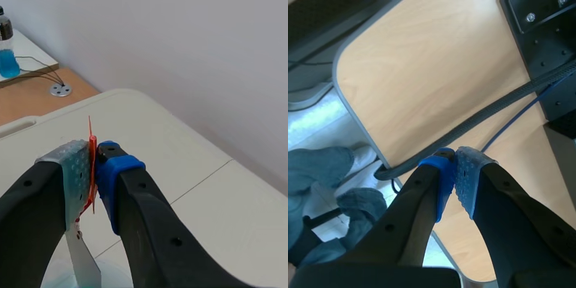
Tell me the distance from the viewpoint to the spot at (231, 194). Roughly is fine. 428 mm
how far away is the spot at (110, 107) from the blue-drink bottle seen at (3, 43)
Roughly is fine. 558 mm
How far from the spot at (150, 17) is the spot at (231, 194)? Roughly is fine. 455 mm
Which one is closer up, the spot at (150, 17) or the blue-drink bottle seen at (3, 43)? The spot at (150, 17)
